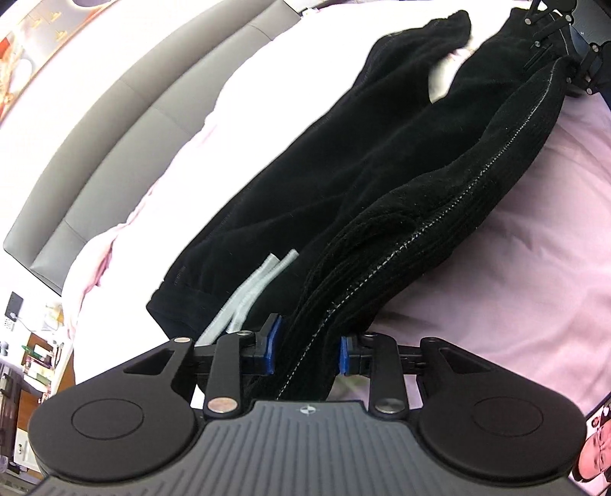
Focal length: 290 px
* **the surface at (449, 358) depth (from camera):** 8.4 centimetres
* **the surface at (449, 358) to the surface at (380, 66) straight line:** 54.2 centimetres
* **the surface at (400, 311) distance from the surface at (378, 133):** 26.0 centimetres
* **the surface at (400, 311) or the surface at (378, 133) nearer camera:** The surface at (400, 311)
* **the surface at (475, 277) camera depth:** 18.8 centimetres
* **the surface at (206, 175) depth from viewpoint:** 64.9 centimetres
